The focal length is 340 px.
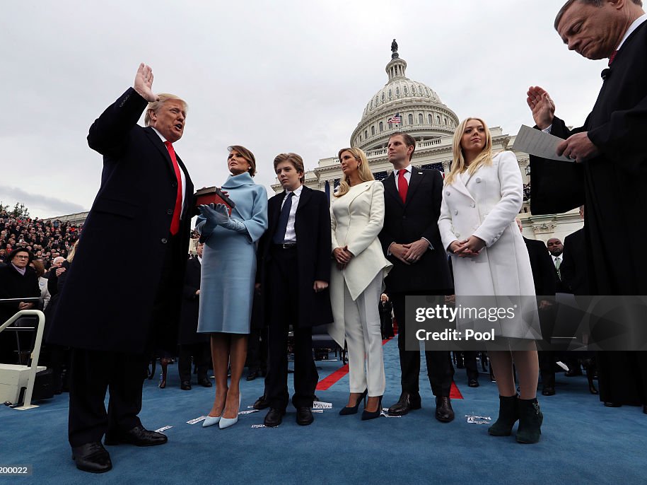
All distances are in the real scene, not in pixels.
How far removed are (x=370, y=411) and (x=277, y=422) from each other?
2.19ft

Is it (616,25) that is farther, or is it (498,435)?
(498,435)

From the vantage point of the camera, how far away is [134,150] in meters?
2.08

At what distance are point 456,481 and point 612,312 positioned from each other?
96cm

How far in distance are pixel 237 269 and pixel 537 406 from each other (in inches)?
84.4

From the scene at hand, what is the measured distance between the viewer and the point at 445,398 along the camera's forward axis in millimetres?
2513

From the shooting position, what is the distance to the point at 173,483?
1.53 metres

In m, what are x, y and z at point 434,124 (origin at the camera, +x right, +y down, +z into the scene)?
(17.43, -18.56, 53.26)

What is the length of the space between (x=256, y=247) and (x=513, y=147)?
6.78ft

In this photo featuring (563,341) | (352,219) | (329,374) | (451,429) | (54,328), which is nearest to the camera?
(54,328)

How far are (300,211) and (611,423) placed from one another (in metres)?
2.77

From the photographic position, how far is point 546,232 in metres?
26.3

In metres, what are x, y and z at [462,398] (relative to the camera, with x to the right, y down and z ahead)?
(1.37, 1.53, 3.34)

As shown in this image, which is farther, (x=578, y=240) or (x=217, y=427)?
(x=578, y=240)

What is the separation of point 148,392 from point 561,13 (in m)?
4.96

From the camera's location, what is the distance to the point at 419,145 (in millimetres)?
42247

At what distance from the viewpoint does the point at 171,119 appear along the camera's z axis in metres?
2.40

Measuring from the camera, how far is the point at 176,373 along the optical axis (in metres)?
5.96

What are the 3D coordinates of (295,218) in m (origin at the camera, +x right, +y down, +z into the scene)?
(-0.23, -0.20, 2.79)

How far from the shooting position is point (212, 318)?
2503mm

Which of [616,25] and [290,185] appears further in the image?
[290,185]

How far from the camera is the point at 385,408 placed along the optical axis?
9.10ft

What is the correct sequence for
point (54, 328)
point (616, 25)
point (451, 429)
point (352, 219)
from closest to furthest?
point (616, 25) → point (54, 328) → point (451, 429) → point (352, 219)
